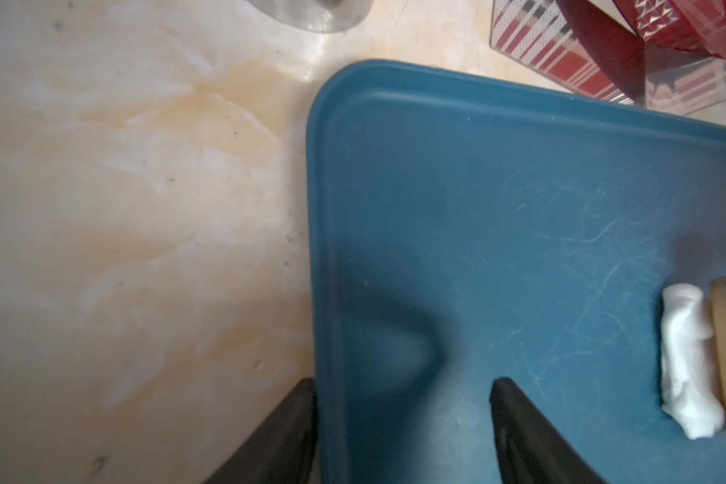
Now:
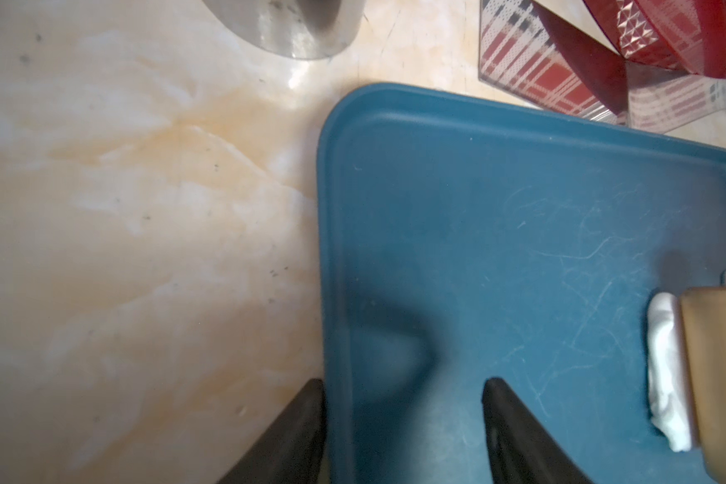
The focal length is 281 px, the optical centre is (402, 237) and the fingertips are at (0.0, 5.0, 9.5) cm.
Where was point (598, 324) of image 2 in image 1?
[602, 309]
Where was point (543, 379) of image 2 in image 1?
[542, 363]
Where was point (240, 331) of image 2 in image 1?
[258, 291]
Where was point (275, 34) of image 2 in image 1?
[291, 6]
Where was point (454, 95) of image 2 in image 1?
[450, 72]
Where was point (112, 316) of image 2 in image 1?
[139, 270]
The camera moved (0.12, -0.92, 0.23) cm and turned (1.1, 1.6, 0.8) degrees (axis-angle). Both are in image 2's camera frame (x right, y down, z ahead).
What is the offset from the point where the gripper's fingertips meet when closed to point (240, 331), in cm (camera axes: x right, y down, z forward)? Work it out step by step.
Same point in image 1: (258, 291)
Lens distortion: small, but non-square pixels can throw off triangulation
Depth by eye: about 9.3 cm
Right of the camera: about -5.4 cm
Down from the camera: about 2.9 cm
Offset = (right, down, depth) - fingertips = (-5.4, 2.9, 9.3) - (0.0, 5.0, 9.5) = (-5.4, -2.1, -0.2) cm
Would the fingertips close on that exact spot? no
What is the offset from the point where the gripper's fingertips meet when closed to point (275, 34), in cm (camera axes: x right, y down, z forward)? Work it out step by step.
Same point in image 1: (291, 6)
Lens distortion: small
With the camera's turn undone = (291, 6) rotated by (-1.1, -1.6, -0.8) degrees = (280, 14)
Shift in y = 14 - 34 = -20 px
Pixels from centre = 14 - 237 = -223 px
Depth = (focal length * move down - pixels from centre * move ahead) / shift = (281 * (-0.92) - (-223) * 0.23) / (-20) = (-258.52 - (-51.29)) / (-20) = -207.23 / (-20) = 10.4 cm
Right of the camera: about -4.7 cm
Down from the camera: about -7.1 cm
Offset = (right, down, depth) - fingertips = (-4.7, -7.1, 10.4) - (0.0, 5.0, 9.5) = (-4.7, -12.1, 0.9) cm
Would the fingertips close on that exact spot? no
